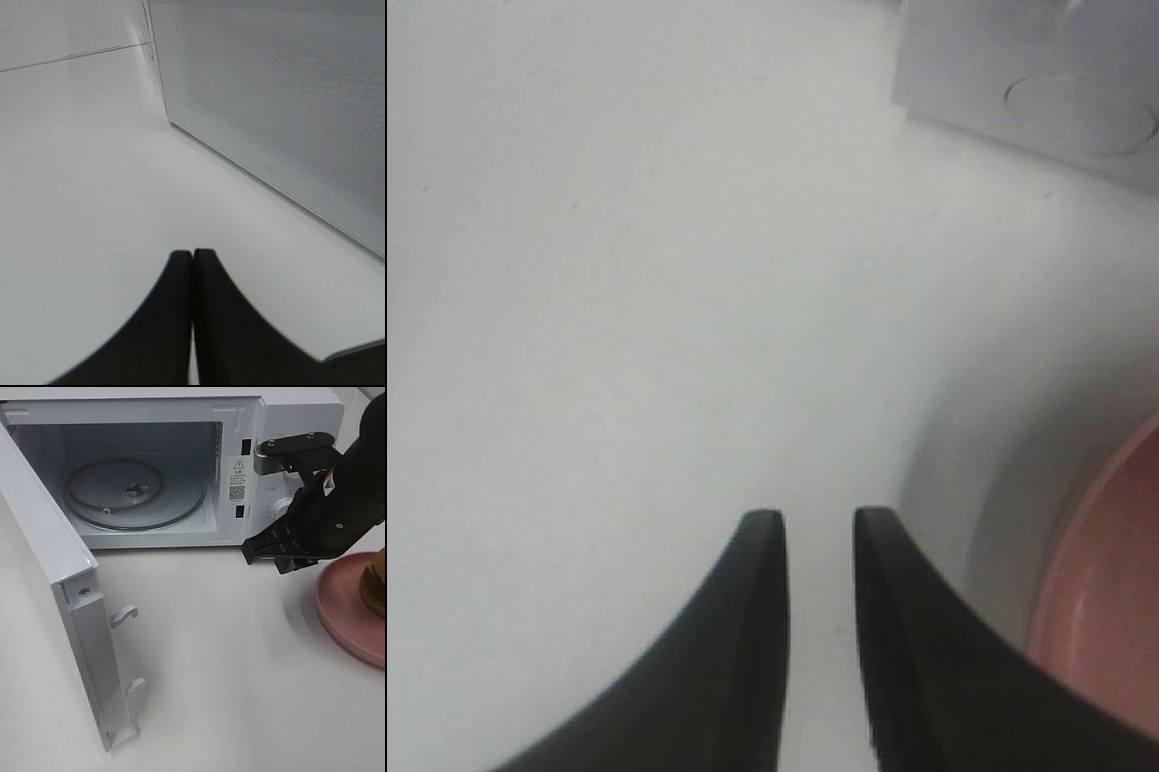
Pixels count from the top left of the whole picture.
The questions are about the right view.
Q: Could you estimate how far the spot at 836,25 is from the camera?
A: I'd say 249 millimeters.
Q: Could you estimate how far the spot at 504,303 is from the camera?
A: I'd say 252 millimeters.
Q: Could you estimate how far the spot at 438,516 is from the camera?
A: I'd say 253 millimeters.
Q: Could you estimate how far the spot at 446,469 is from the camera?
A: I'd say 253 millimeters.
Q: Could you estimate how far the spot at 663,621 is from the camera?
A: I'd say 250 millimeters.
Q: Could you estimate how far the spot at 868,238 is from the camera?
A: I'd say 247 millimeters.
